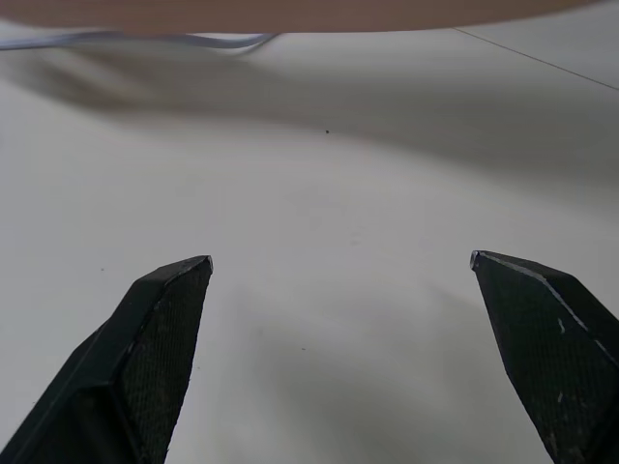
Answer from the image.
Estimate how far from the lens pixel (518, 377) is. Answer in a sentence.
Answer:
Seen from the camera, pixel (518, 377) lies at a depth of 8.0 centimeters.
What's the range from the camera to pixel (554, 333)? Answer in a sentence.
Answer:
Pixel (554, 333) sits 7.0 centimeters from the camera.
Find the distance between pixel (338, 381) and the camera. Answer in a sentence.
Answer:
The camera is separated from pixel (338, 381) by 11.8 centimeters.
